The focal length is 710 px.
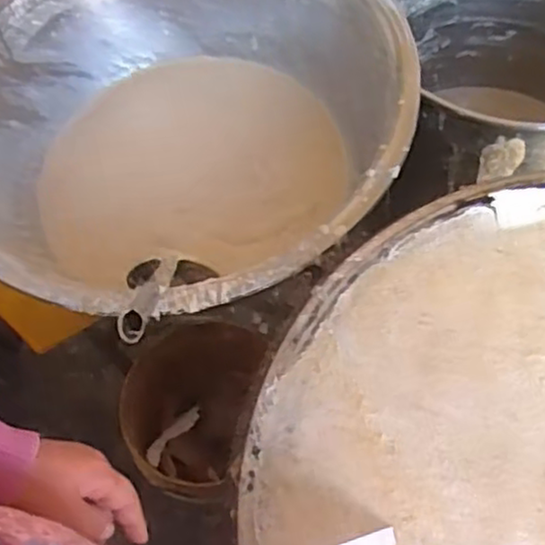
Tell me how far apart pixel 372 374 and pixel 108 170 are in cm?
55.7

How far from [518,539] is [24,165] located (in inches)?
29.47

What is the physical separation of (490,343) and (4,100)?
27.15 inches

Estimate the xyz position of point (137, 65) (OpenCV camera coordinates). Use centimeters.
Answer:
(-19.4, -29.8, 106.4)

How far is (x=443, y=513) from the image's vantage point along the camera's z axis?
1.709ft

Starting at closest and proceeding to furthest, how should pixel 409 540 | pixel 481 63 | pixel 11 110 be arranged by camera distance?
pixel 409 540 < pixel 11 110 < pixel 481 63

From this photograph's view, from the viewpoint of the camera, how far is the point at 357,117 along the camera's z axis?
3.080 feet

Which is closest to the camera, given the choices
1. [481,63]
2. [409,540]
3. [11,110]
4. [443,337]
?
[409,540]

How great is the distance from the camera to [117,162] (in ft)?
3.301

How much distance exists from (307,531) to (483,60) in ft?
4.135

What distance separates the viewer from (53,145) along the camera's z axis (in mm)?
986

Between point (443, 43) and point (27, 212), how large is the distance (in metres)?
0.963

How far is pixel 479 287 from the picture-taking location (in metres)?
0.615

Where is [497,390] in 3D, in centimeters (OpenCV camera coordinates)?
(18.3, 9.6, 56.1)

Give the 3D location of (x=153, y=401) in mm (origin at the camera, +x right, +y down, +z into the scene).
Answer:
(-202, 222, 1201)

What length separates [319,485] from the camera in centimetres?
54.8

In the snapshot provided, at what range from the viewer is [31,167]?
957 mm

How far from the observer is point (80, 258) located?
94.3cm

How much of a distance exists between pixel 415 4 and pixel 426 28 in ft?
0.248

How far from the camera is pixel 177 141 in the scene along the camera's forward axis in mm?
1030

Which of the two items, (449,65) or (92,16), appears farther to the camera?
(449,65)

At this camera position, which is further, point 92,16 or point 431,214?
point 92,16
